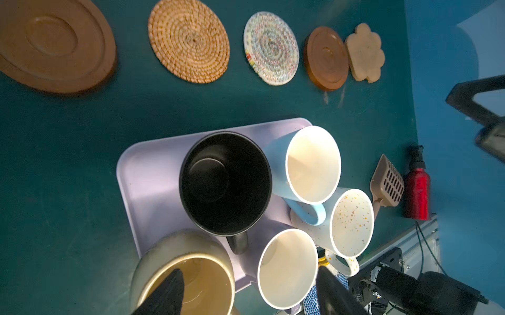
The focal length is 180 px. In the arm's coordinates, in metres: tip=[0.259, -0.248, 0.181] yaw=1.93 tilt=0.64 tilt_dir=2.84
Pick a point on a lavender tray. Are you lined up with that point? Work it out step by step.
Lavender tray: at (147, 174)
Where the gripper would land, going straight down: (215, 236)
Error right in the image: about -0.061 m
Error up in the image: about 0.052 m
Image right, in the arm's axes = (cos(yaw), sin(yaw)) = (cos(1.93), sin(1.93)) = (-0.352, 0.936)
Image up, in the arm's axes = (-sin(yaw), cos(yaw)) = (-0.936, -0.352)
Move = error right * image right + error up * image up = -0.061 * (-0.352, 0.936) + 0.052 * (-0.936, -0.352) = (-0.027, -0.075) m
Target = tip + move = (0.259, -0.248) + (-0.027, -0.075) = (0.232, -0.323) m
Length of the move = sqrt((-0.027)^2 + (-0.075)^2) = 0.080 m
Lined up (within 0.02 m)? 0.080 >= 0.02, so no
